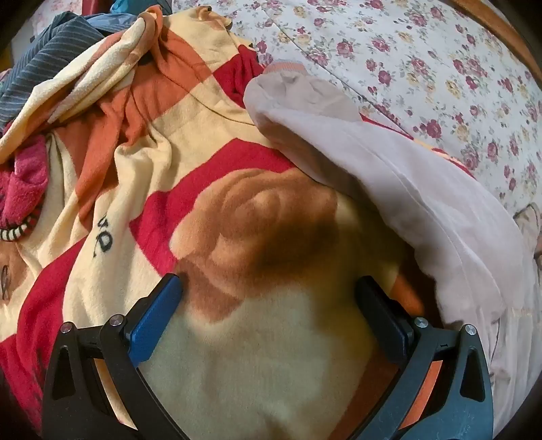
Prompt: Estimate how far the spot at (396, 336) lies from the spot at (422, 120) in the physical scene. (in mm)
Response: 266 millimeters

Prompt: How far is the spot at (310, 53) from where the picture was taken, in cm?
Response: 22.0 centimeters

